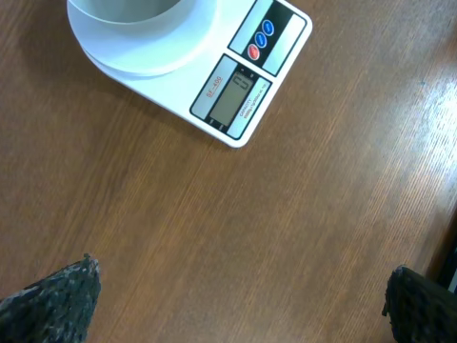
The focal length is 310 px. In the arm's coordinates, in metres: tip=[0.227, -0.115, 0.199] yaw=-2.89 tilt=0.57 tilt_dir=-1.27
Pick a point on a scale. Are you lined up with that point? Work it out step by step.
Scale: pixel (204, 57)
Where the gripper would land: (253, 230)
Error right in the image ≈ -0.049 m
Error up in the image ≈ 0.164 m
Image right, in the arm's axes = (cos(yaw), sin(yaw)) = (cos(-2.89), sin(-2.89)) = (-0.969, -0.249)
Image up, in the arm's axes = (-sin(yaw), cos(yaw)) = (0.249, -0.969)
Move = error right × image right + error up × image up = -0.049 × (-0.969, -0.249) + 0.164 × (0.249, -0.969) = (0.088, -0.147) m
Target = tip + move = (0.227, -0.115) + (0.088, -0.147) = (0.315, -0.262) m
Distance to move = √(0.088² + (-0.147)²) = 0.171 m
Lined up (within 0.02 m)? 0.171 ≥ 0.02, so no
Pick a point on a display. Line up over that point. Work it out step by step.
Display: pixel (240, 85)
Where the gripper would land: (253, 230)
Error right in the image ≈ -0.014 m
Error up in the image ≈ 0.139 m
Image right, in the arm's axes = (cos(yaw), sin(yaw)) = (cos(-2.89), sin(-2.89)) = (-0.969, -0.249)
Image up, in the arm's axes = (-sin(yaw), cos(yaw)) = (0.249, -0.969)
Move = error right × image right + error up × image up = -0.014 × (-0.969, -0.249) + 0.139 × (0.249, -0.969) = (0.048, -0.131) m
Target = tip + move = (0.227, -0.115) + (0.048, -0.131) = (0.275, -0.246) m
Distance to move = √(0.048² + (-0.131)²) = 0.140 m
Lined up already (within 0.02 m)? 0.140 ≥ 0.02, so no
